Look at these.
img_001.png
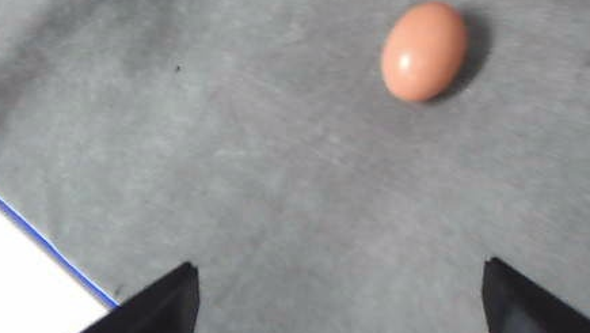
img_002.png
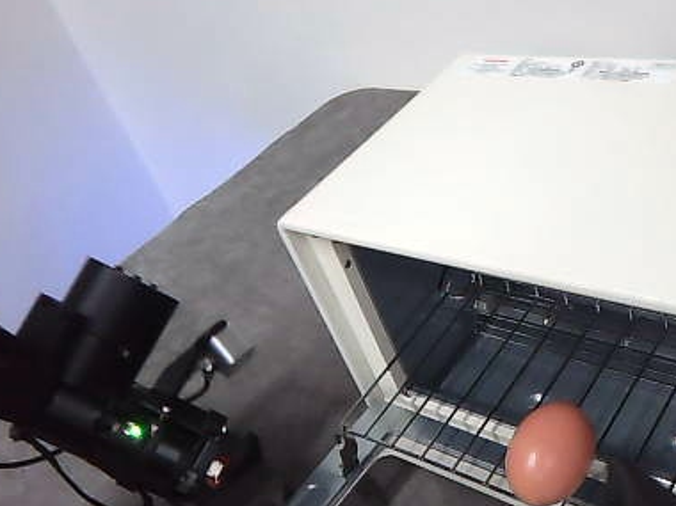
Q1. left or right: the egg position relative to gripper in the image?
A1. right

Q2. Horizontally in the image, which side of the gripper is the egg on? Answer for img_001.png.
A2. right

